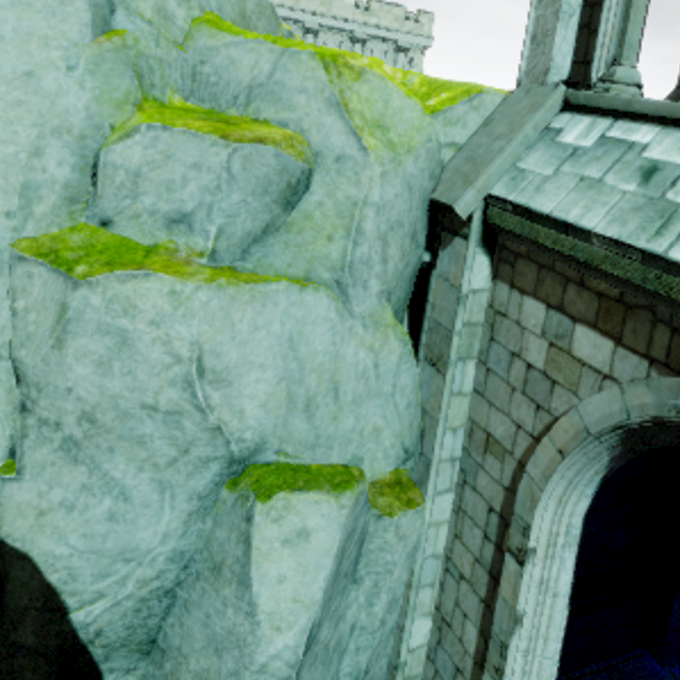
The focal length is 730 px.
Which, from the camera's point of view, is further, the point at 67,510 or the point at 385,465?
the point at 385,465

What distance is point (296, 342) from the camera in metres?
6.74

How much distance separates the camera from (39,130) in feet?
22.6

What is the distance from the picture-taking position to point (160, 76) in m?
7.23

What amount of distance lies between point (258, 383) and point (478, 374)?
2.68m

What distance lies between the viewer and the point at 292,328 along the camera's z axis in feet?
21.9

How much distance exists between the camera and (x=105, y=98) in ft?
22.5

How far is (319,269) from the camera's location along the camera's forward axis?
692cm

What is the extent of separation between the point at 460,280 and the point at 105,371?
351 centimetres

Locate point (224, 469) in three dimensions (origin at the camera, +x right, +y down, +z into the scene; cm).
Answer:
(-89, 100, 665)

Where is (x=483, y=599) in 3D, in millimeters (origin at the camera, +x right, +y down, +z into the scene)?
(1588, 2655, 8195)

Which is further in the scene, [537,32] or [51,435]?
[537,32]

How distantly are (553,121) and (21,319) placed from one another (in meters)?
5.31

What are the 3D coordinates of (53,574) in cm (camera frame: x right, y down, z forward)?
(-227, 183, 709)

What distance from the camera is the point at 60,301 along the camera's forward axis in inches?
251

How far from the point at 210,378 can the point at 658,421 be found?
3572 millimetres

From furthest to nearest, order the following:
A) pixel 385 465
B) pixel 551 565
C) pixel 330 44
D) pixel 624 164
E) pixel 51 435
pixel 330 44 > pixel 385 465 > pixel 551 565 > pixel 51 435 > pixel 624 164

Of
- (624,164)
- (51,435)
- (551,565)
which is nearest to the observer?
(624,164)

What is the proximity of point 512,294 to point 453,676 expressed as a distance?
171 inches

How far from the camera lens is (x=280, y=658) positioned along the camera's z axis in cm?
653

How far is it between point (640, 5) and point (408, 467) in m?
5.41

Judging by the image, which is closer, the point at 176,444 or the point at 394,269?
the point at 176,444

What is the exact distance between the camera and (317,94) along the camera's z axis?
6.86 metres
